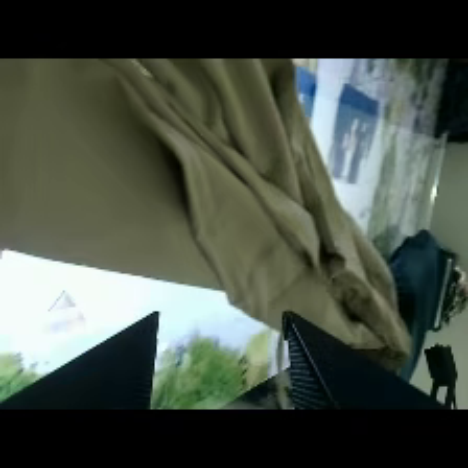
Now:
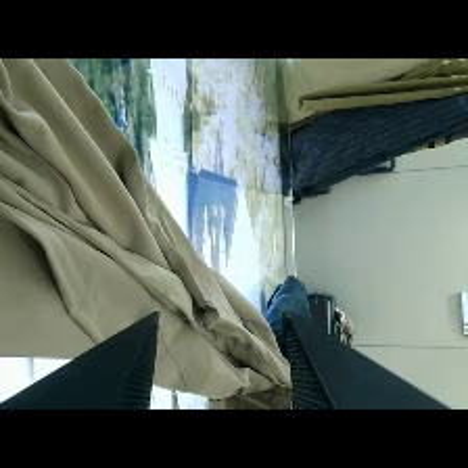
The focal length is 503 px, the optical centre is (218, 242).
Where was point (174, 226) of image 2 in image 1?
[317, 160]
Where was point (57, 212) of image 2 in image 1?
[201, 127]
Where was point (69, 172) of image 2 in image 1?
[222, 84]
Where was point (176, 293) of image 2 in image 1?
[305, 234]
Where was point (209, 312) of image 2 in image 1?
[337, 260]
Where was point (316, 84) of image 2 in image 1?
out of view
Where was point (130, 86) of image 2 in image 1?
out of view
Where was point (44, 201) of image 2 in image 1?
[191, 113]
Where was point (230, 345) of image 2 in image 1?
[348, 297]
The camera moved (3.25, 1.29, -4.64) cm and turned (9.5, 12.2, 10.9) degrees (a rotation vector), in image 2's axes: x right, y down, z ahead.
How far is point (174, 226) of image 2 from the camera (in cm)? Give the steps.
Same point in image 1: (317, 160)
Lens distortion: small
With the camera's turn undone = (317, 160) rotated by (-9.5, -12.2, -10.9) degrees = (200, 238)
Parallax in x = 200 − 174 = 26 px
Pixels from centre = 200 − 218 = -18 px
Depth = (focal length × move right − pixels from centre × move ahead) / parallax = (503 × 3.25 − (-18) × (-4.64)) / 26 = (1634.75 − 83.52) / 26 = 1551.23 / 26 = 59.7 cm
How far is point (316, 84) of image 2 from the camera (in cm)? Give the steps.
Same point in image 1: out of view, so can't triangulate
Depth by eye ≈ 108.3 cm
